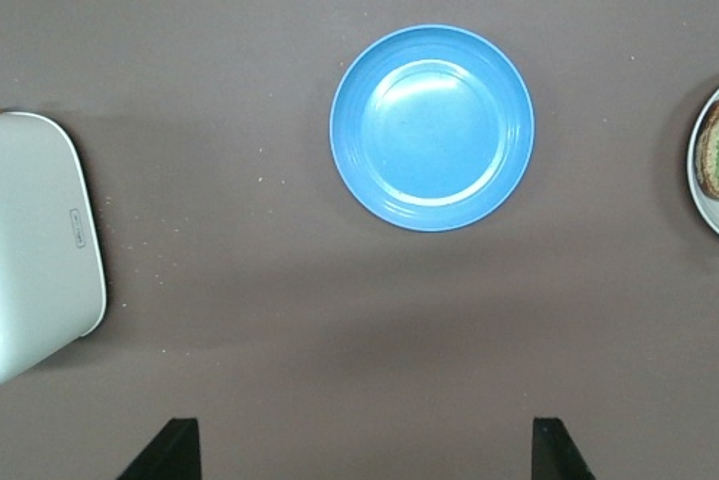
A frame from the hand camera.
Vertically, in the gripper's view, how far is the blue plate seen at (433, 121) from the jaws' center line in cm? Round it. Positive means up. 12
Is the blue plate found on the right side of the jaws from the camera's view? Yes
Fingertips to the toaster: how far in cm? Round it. 41
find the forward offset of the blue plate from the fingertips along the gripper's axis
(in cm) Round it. 41
